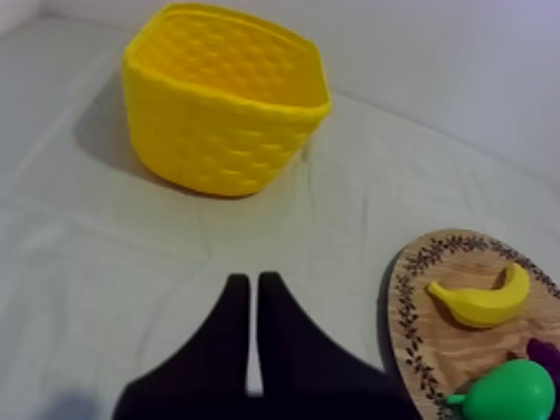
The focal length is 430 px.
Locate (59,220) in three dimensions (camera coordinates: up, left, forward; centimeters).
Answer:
(-0.9, 19.3, 34.5)

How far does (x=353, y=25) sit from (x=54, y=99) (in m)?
0.46

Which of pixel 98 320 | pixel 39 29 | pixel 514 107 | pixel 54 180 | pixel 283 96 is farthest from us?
pixel 514 107

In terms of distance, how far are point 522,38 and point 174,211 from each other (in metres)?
0.63

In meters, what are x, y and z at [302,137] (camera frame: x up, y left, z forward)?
(0.066, -0.021, 0.391)

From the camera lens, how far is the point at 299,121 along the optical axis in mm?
362

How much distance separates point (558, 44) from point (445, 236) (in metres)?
0.45

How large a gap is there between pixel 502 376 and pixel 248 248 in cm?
25.3

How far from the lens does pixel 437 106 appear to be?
0.71 metres

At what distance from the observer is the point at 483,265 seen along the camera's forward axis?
1.551 feet

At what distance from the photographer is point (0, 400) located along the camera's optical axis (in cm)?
21.6

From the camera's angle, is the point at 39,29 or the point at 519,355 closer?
the point at 519,355

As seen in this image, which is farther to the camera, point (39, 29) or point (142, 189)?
point (39, 29)

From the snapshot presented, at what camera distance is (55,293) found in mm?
292

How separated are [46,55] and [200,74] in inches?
10.06

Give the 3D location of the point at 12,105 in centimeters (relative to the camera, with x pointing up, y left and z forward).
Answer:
(12.9, 32.2, 44.0)

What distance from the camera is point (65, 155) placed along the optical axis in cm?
40.9

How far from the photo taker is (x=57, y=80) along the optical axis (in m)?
0.51

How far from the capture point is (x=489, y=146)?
2.440 feet

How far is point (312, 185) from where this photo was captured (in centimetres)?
50.2

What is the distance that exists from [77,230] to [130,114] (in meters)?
0.12

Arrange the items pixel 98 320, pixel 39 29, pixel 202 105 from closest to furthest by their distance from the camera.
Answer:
pixel 98 320 → pixel 202 105 → pixel 39 29

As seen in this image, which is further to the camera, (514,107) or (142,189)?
(514,107)
